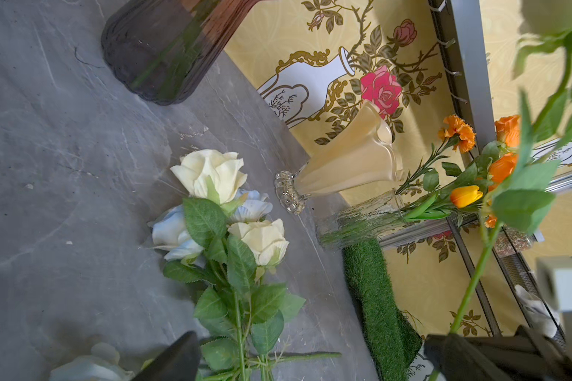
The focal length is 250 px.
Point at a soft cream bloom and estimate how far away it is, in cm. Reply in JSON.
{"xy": [261, 235], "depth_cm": 29.5}
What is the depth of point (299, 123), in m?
0.665
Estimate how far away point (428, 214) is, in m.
0.471
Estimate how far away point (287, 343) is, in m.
0.376
